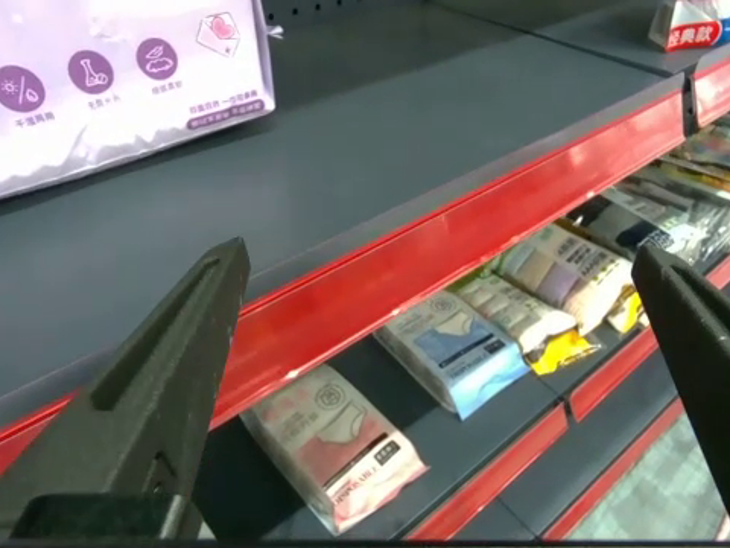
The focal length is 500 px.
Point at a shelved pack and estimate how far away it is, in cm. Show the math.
Location: (341, 454)
Endpoints: (288, 480), (375, 409)
Apparent span = √((375 - 288)² + (480 - 409)²) = 112 px
True span ≈ 12.8 cm
Depth = focal length × true span / apparent span = 500 × 12.8 / 112 = 57.1 cm
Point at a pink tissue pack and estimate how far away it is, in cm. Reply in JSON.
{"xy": [70, 84], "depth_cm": 24.1}
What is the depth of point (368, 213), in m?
0.244
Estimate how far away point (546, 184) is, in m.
0.300
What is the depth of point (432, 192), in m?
0.258
